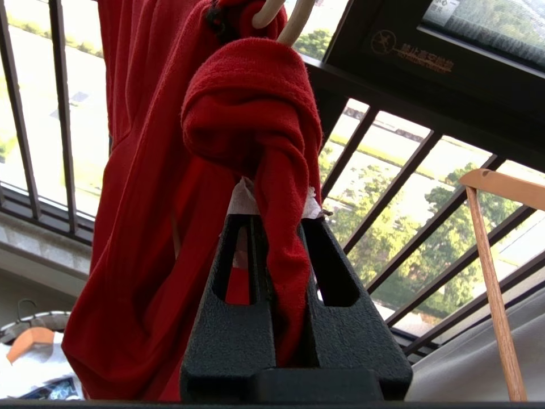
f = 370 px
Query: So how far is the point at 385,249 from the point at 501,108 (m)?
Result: 0.397
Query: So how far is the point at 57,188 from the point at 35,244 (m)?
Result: 0.214
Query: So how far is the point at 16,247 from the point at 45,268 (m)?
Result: 0.106
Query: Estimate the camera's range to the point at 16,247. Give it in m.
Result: 1.064
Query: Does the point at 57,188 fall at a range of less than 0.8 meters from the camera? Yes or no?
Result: no
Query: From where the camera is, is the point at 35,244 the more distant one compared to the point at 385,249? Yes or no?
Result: yes
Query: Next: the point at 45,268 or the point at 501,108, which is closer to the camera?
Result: point at 501,108
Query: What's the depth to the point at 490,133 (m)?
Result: 0.656
